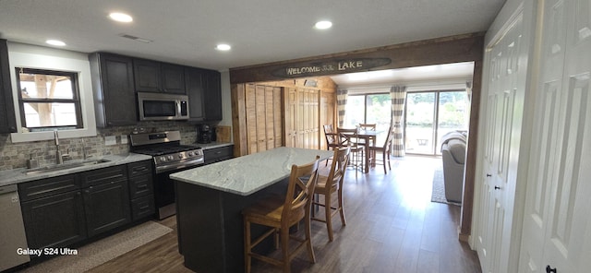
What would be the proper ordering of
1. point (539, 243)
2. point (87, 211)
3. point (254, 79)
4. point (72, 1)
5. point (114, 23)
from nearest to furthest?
point (539, 243), point (72, 1), point (114, 23), point (87, 211), point (254, 79)

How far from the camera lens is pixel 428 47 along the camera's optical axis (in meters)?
2.64

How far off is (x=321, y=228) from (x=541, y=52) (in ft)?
8.25

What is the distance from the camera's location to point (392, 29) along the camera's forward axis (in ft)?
7.52

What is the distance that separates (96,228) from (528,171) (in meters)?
3.80

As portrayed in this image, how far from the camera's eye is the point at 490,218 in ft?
5.99

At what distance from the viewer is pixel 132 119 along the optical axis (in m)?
3.30

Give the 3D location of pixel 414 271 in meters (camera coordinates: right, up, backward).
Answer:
(1.04, -1.18, -2.12)

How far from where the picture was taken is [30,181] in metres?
2.27

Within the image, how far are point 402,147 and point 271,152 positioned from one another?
499 cm

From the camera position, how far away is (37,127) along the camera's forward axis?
2791 millimetres

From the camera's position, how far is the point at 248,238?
2.05m

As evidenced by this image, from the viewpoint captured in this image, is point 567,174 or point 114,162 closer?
point 567,174

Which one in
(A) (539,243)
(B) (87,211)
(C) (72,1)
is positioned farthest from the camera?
(B) (87,211)

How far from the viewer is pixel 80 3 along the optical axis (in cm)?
164

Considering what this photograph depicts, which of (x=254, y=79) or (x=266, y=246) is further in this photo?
(x=254, y=79)

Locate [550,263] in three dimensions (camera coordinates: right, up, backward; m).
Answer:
(0.94, -0.47, -0.90)

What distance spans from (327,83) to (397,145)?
2.65 meters

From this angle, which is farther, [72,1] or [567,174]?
[72,1]

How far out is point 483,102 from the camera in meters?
2.26

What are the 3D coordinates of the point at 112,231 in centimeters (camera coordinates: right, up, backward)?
(-219, -113, -291)

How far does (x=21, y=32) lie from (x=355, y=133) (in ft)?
16.1

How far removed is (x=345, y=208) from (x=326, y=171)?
1887 millimetres
